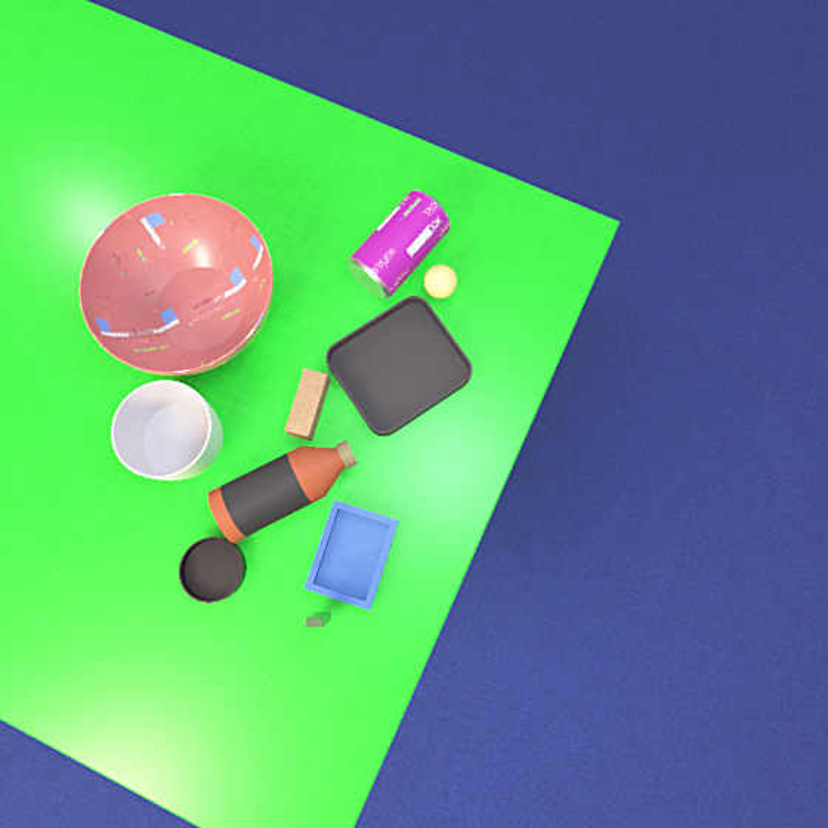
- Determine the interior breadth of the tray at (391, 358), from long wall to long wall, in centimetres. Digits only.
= 12
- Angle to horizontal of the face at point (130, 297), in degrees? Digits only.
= 46
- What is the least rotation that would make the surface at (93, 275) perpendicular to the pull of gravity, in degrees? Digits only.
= 76
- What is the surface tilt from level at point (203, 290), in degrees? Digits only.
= 0
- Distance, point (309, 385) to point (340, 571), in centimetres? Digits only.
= 21
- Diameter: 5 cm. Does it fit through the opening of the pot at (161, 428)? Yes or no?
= yes
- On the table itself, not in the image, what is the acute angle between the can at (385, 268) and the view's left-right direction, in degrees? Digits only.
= 51
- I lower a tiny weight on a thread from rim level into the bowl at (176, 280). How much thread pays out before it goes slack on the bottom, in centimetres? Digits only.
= 8
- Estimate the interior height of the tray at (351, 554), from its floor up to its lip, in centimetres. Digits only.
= 1
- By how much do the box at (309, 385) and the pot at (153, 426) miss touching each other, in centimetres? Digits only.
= 7
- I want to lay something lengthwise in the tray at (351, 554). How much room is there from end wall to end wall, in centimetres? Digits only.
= 9
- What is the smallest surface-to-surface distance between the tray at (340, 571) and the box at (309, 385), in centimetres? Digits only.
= 8
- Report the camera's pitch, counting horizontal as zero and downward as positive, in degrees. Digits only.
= 78
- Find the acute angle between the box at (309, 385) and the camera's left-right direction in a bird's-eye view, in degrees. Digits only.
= 75
